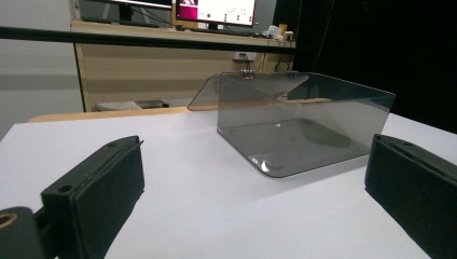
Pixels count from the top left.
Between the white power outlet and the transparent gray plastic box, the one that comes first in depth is the transparent gray plastic box.
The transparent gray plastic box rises 98 mm from the table.
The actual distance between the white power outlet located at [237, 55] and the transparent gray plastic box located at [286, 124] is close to 1460 mm.
